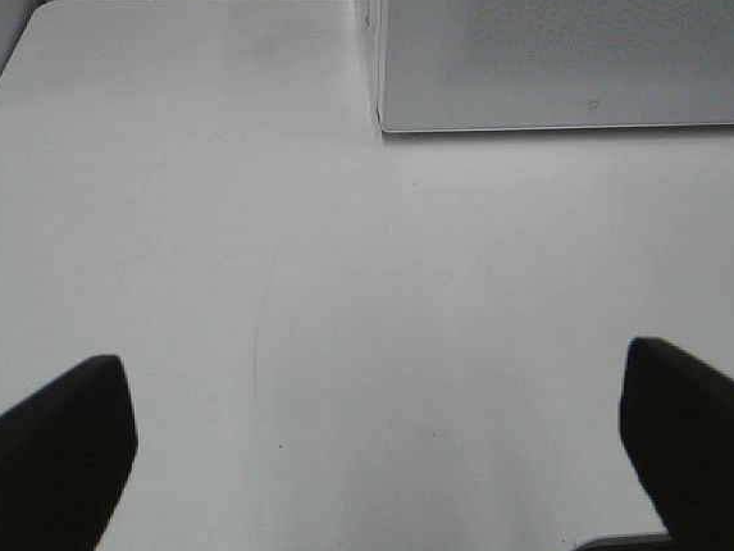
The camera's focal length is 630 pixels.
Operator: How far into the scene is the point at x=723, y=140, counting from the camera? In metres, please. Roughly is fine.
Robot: Close to 0.49 metres.
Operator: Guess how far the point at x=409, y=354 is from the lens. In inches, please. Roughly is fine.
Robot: I'd estimate 15 inches.
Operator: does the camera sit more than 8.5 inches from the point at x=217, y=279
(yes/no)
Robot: Yes
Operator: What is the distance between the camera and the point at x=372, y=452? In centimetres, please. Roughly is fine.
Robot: Somewhere near 35 centimetres.
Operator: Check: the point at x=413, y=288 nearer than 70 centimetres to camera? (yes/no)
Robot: Yes
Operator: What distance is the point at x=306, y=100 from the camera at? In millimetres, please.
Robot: Looks like 540 millimetres.
